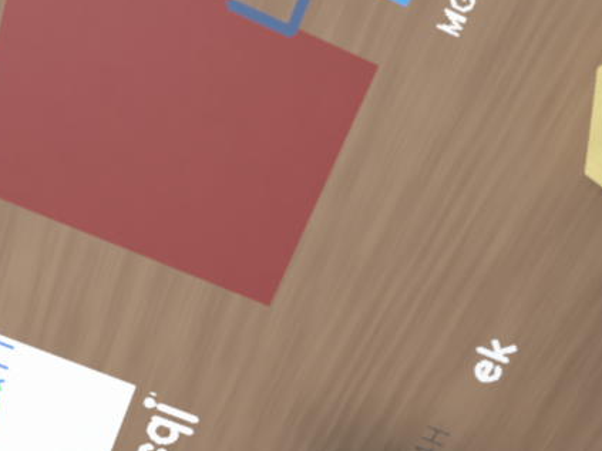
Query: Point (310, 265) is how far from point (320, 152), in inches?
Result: I'd say 1.1 in.
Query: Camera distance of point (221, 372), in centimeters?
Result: Roughly 15.7 cm.
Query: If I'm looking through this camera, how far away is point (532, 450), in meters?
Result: It's about 0.159 m away.
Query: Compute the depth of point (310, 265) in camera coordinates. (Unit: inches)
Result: I'd say 5.7 in.
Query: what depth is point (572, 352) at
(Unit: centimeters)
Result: Close to 14.8 cm.
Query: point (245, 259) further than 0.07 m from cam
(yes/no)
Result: Yes
